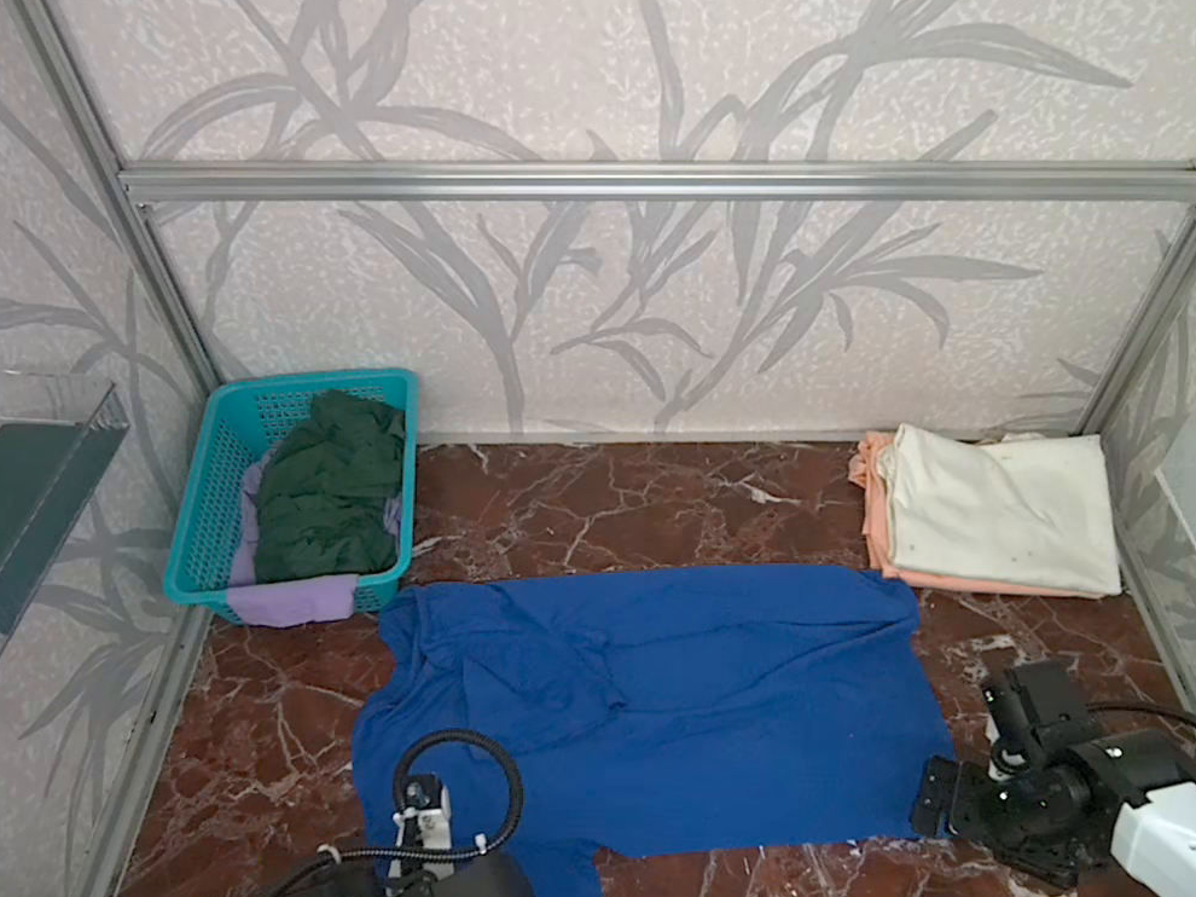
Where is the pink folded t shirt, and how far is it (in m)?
(874, 456), 1.167 m
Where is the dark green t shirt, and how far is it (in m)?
(327, 490), 1.087 m
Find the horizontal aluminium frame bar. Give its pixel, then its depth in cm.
(1132, 181), 96.6 cm
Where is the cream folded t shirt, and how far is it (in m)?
(1025, 514), 1.098 m
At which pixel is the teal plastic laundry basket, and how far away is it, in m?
(238, 418), 1.177 m
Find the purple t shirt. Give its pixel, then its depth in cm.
(282, 603), 94.5 cm
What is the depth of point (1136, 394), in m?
1.183
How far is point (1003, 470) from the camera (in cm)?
115.0
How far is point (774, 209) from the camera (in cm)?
102.7
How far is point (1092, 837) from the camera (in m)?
0.593
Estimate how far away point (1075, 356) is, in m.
1.192
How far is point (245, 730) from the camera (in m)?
0.961
